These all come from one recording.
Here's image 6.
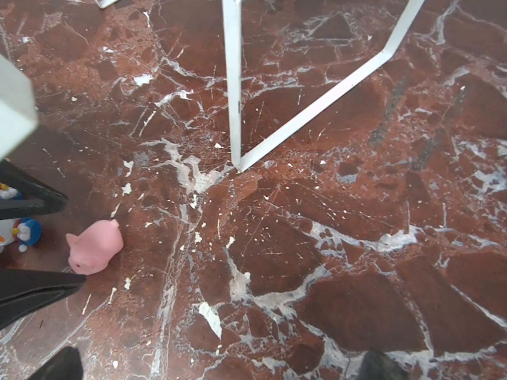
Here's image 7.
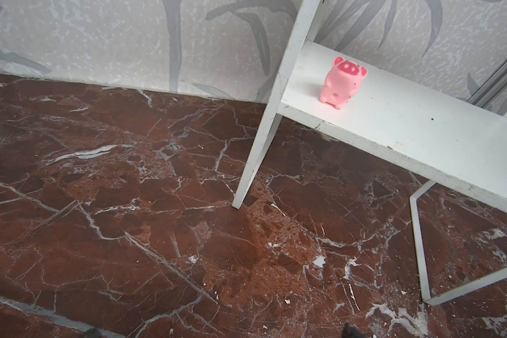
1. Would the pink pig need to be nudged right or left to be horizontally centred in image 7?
left
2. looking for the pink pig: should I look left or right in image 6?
left
